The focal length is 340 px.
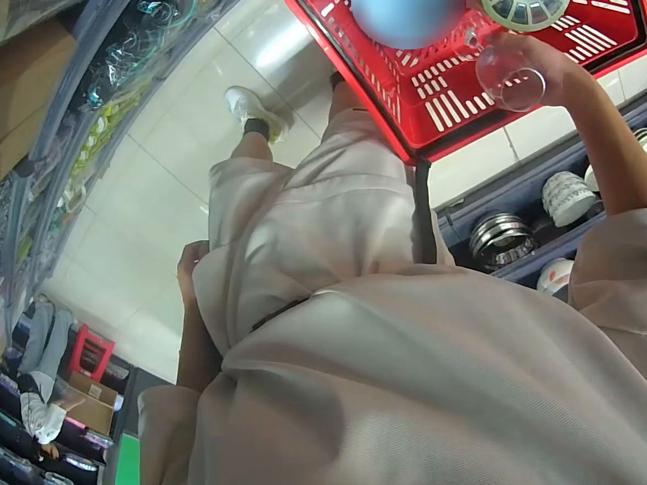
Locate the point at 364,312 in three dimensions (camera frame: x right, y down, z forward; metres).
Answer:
(0.030, 0.052, 0.248)

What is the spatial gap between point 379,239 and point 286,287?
11.0 centimetres

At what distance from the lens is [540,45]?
11.28 inches

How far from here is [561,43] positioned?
37.3 cm

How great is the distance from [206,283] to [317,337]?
0.232 metres

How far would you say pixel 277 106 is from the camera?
1110 mm

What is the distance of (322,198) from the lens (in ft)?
1.360

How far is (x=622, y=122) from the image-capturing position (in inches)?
9.16

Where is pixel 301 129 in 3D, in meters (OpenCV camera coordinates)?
(-0.082, -0.394, 1.155)

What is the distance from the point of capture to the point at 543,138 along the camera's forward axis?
1122mm

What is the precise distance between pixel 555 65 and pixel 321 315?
0.371 m

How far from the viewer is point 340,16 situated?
0.432 meters

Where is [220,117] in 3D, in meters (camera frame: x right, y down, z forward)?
(-0.397, -0.462, 1.186)

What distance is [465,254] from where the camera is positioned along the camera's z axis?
3.987 ft

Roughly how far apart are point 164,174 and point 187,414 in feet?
4.411

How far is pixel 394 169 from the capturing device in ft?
1.471
